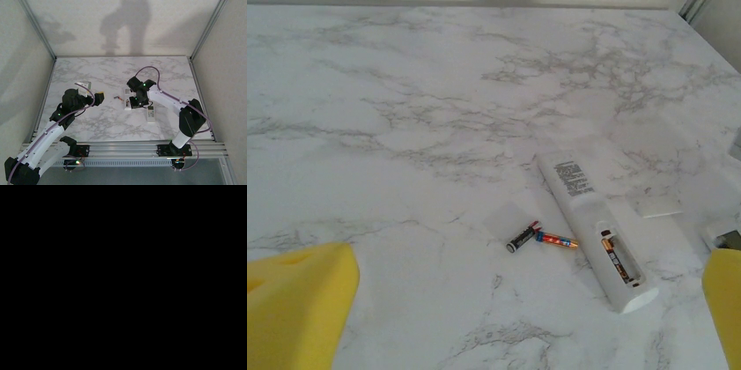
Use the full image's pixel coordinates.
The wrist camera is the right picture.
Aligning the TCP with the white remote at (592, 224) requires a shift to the right.
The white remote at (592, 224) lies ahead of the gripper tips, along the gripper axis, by 20 cm.
